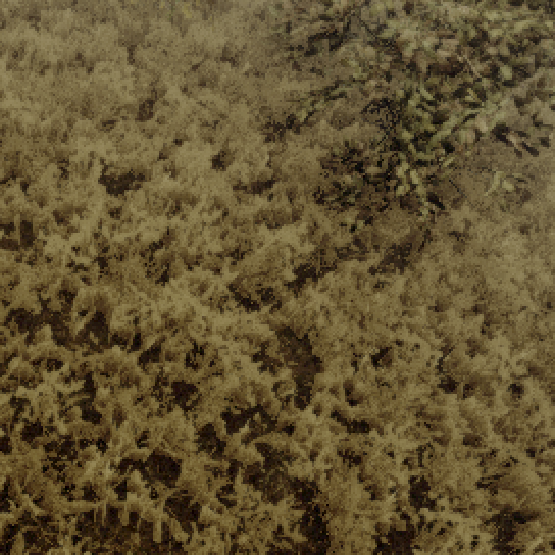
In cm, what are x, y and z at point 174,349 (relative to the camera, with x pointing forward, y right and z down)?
(592, -94, 60)

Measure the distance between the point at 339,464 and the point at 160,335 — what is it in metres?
1.77

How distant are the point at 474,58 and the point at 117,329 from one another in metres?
4.22

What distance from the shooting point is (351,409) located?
6319 mm

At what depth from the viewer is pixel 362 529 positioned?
550 centimetres

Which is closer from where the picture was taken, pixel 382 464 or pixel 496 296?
pixel 382 464

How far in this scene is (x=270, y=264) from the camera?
6709mm

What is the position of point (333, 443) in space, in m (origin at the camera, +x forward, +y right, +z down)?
(5.84, 0.40, 1.28)

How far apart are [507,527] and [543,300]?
2398mm

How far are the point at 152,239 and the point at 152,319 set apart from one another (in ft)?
2.76

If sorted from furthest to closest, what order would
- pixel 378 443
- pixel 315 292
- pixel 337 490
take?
pixel 315 292 > pixel 378 443 > pixel 337 490

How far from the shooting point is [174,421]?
5598 mm

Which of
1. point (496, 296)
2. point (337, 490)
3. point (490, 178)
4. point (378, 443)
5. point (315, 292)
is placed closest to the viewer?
point (337, 490)

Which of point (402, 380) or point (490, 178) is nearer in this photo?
point (402, 380)

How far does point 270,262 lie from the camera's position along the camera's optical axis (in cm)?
678

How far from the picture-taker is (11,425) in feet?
17.3

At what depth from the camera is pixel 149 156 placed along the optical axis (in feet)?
22.0

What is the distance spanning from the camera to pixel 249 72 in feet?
28.1

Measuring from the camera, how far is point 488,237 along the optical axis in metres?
7.96

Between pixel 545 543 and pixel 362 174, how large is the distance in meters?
3.80

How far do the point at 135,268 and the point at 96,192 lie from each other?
38.5 inches

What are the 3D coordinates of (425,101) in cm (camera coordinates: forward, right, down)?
(641, 141, -174)

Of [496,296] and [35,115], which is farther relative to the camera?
[496,296]
